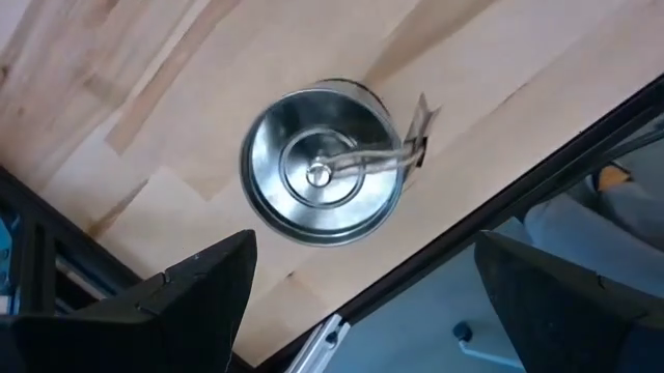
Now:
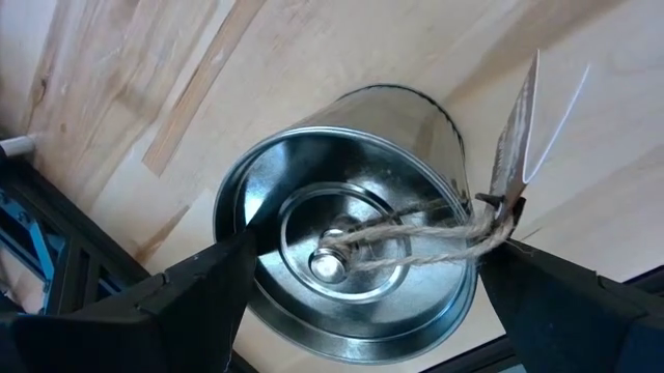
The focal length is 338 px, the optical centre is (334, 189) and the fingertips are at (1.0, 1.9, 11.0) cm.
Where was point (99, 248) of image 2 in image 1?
[53, 224]
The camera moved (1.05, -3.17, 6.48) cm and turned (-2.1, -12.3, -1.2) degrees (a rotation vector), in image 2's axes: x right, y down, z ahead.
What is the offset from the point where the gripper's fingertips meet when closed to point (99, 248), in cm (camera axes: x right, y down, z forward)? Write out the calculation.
Match in image 1: (53, 224)
Lens distortion: small
Without the rotation = (53, 224) rotated by (2.1, 12.3, 1.2) degrees = (159, 203)
Parallax in x = 159 - 99 = 60 px
Pixels from centre = 159 - 334 = -175 px
Depth = (focal length * move right - pixels from centre * move ahead) / parallax = (338 * 1.05 - (-175) * 6.48) / 60 = (354.9 - (-1134)) / 60 = 1488.9 / 60 = 24.8 cm
Right of the camera: about -17.5 cm
Down from the camera: about 4.3 cm
Offset = (right, down, depth) - fingertips = (-17.5, 4.3, 24.8) - (1.0, 1.9, 11.0) = (-18.5, 2.4, 13.8) cm
Between the fingers? no
